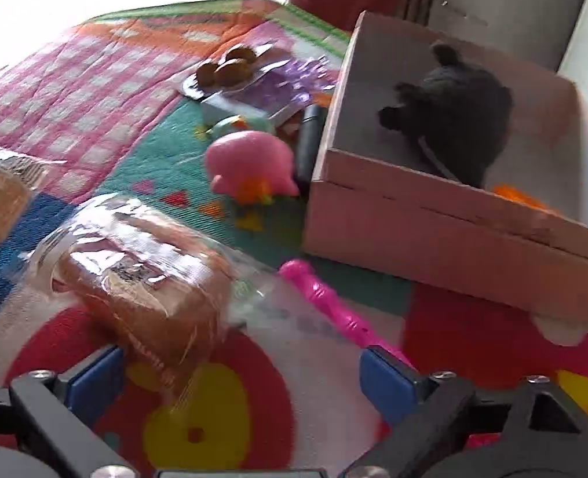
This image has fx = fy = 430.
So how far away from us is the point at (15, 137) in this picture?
around 27.2 cm
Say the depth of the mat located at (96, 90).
around 32.2 cm
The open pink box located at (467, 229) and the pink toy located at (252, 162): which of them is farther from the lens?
the pink toy
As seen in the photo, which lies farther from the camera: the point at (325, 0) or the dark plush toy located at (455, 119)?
the point at (325, 0)
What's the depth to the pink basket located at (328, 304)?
around 21.1 cm
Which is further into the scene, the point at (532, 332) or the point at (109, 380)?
the point at (532, 332)
